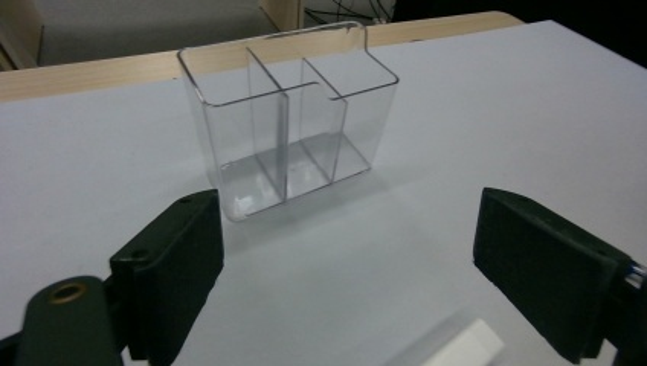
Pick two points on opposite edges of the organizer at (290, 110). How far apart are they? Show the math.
Physical size ≈ 11.5 cm
Edge pixels: (278, 34), (319, 188)
Size in pixels = √((319 - 278)² + (188 - 34)²) = 159 px
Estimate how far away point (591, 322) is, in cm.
6.6
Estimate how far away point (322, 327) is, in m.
0.195
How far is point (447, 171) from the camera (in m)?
0.292
